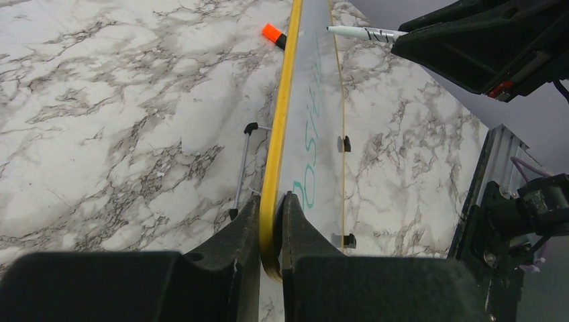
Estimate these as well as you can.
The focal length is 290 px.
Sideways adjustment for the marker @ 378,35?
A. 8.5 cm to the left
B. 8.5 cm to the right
B.
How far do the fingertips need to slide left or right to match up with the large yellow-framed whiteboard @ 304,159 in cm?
1.9 cm to the right.
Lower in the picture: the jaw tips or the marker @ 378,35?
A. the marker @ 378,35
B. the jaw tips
B.
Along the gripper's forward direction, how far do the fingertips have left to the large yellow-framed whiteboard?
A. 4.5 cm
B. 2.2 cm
A.
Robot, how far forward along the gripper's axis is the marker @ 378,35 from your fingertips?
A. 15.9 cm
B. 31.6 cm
A.
